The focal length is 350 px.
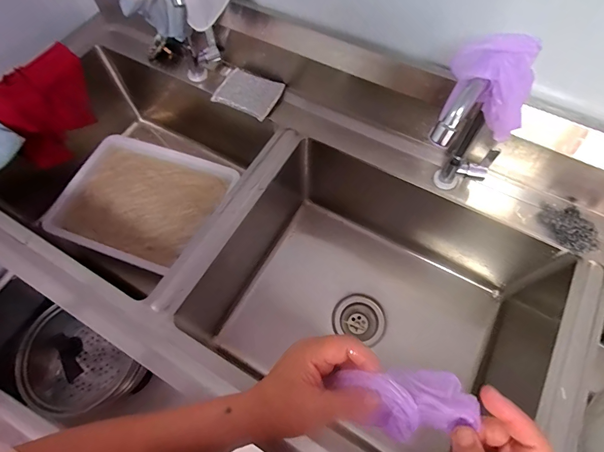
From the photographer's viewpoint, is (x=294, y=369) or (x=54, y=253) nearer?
(x=294, y=369)

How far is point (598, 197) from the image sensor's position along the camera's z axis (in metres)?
0.597

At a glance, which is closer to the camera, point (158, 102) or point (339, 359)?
point (339, 359)

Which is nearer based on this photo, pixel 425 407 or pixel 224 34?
pixel 425 407

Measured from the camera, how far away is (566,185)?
0.603 m

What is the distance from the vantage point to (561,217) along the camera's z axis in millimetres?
563

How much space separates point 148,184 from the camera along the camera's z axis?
0.813m

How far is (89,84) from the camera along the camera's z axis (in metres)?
0.870

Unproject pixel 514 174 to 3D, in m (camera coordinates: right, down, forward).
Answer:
(0.373, -0.090, 0.621)

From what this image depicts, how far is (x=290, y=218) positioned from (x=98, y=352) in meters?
0.777

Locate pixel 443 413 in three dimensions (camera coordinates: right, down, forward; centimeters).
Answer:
(10.6, 14.1, 26.5)

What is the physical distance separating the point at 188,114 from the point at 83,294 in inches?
25.83

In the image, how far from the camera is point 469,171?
58.3cm

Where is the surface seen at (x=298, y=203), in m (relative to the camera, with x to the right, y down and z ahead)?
(-0.008, -0.054, 0.865)

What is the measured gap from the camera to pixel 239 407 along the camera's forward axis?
11.48 inches

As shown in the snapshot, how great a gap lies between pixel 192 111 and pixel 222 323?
0.635 meters

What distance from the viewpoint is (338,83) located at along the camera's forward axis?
72.3 cm

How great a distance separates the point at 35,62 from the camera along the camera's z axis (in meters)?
0.746

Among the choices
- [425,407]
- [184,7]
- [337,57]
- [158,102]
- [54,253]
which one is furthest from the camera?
[158,102]

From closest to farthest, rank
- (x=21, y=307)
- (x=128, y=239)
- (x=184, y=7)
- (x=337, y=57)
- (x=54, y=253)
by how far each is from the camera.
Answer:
1. (x=184, y=7)
2. (x=54, y=253)
3. (x=337, y=57)
4. (x=128, y=239)
5. (x=21, y=307)

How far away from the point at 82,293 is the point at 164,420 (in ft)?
1.186

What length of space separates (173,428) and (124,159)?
29.15 inches

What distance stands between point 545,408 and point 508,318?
0.947 feet
